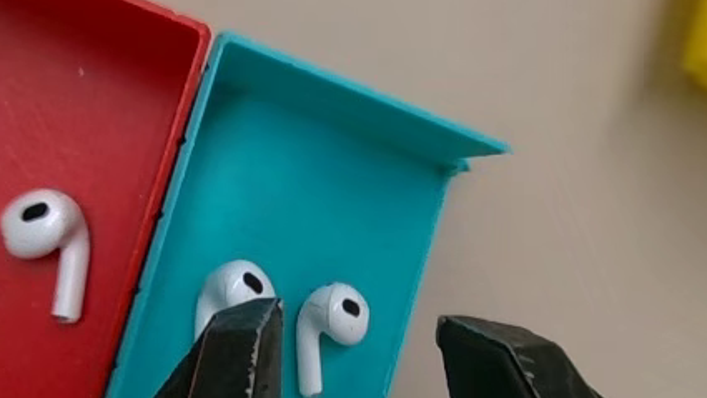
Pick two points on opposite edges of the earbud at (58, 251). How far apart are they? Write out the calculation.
Physical size ≈ 2.3 cm
Edges: (20, 197), (84, 286)
Size in pixels = sqrt((84 - 20)^2 + (286 - 197)^2) = 110 px
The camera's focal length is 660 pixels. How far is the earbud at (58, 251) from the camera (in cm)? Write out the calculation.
Distance from the camera = focal length * physical size / size in pixels = 660 * 2.3 / 110 = 13.8 cm
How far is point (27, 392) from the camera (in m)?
0.15
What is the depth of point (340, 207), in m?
0.17
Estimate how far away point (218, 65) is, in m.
0.14
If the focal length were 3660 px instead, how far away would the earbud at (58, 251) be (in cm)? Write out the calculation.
Distance from the camera = focal length * physical size / size in pixels = 3660 * 2.3 / 110 = 76.5 cm
